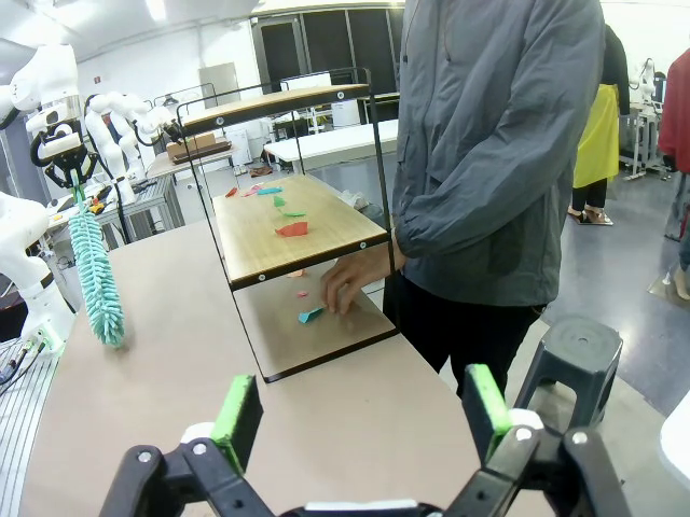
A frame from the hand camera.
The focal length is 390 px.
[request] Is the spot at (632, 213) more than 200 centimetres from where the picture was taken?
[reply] Yep.
